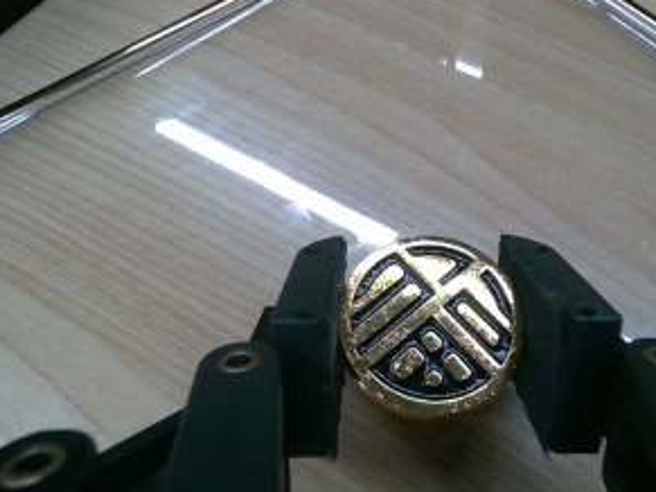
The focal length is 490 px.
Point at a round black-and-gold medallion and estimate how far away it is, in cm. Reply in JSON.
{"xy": [429, 310], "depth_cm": 8.5}
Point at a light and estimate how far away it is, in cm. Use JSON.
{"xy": [373, 233], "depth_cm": 12.7}
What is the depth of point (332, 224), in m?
0.128
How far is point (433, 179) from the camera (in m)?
0.135
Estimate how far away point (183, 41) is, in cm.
15.5
